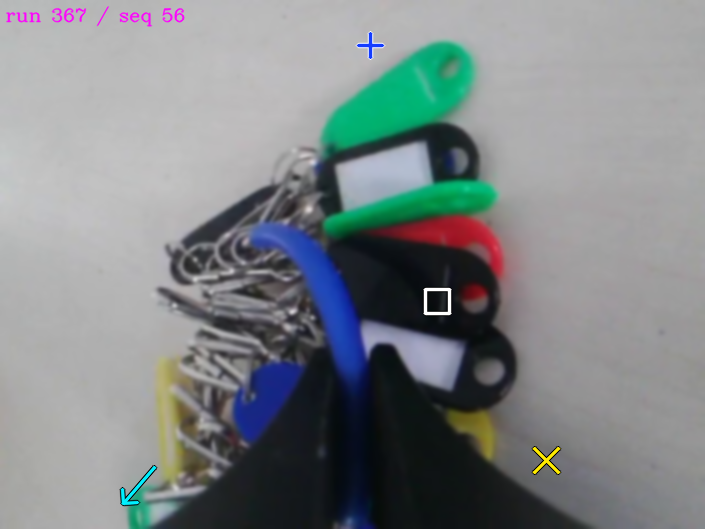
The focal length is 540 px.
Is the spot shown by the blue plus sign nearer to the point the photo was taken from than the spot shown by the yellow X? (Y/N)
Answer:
N
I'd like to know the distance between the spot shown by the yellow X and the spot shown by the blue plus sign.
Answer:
Close to 12.9 centimeters.
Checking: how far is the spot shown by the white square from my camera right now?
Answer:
12.2 centimeters.
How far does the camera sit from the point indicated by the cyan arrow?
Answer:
21.8 centimeters.
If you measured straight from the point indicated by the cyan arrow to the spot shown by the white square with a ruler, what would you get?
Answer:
Roughly 17.2 centimeters.
